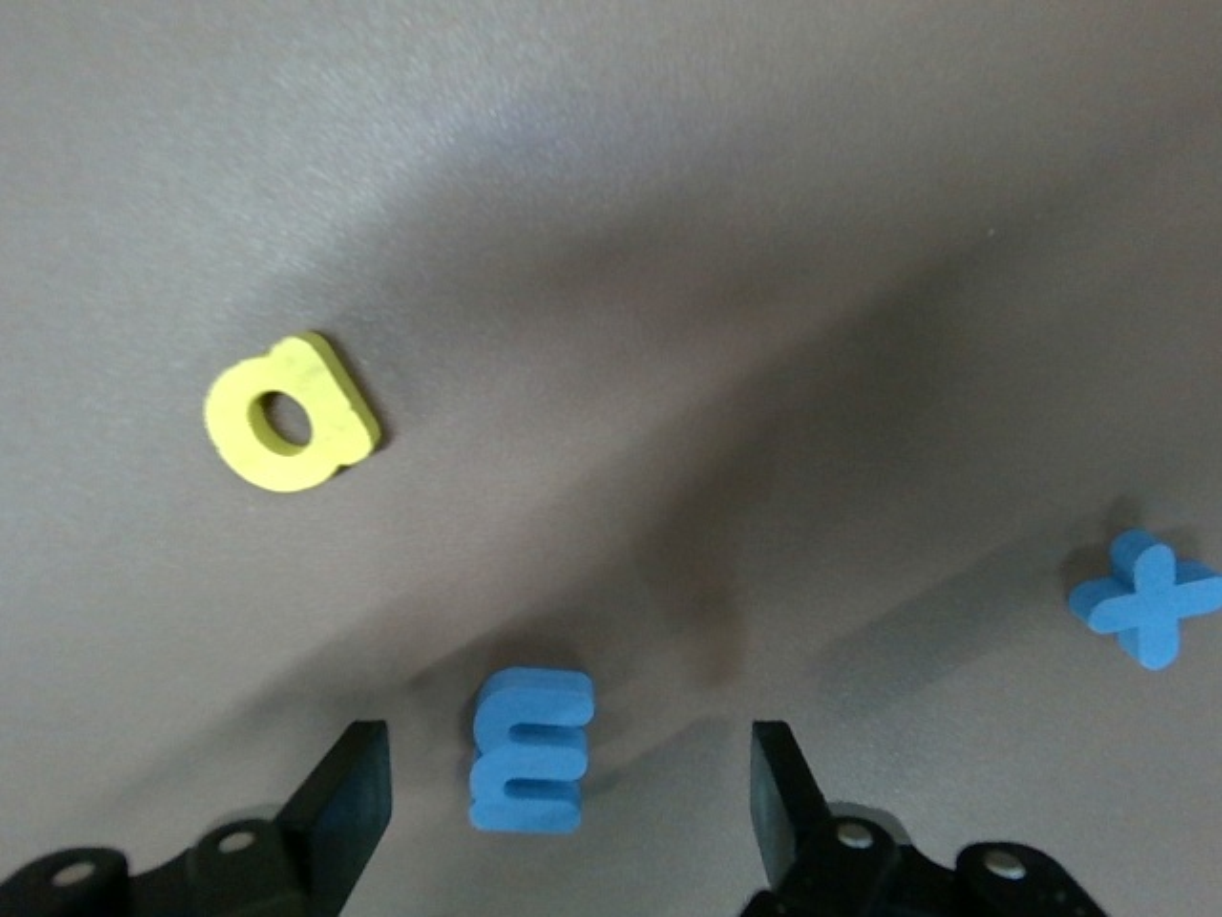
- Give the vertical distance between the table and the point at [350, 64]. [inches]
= 0.0
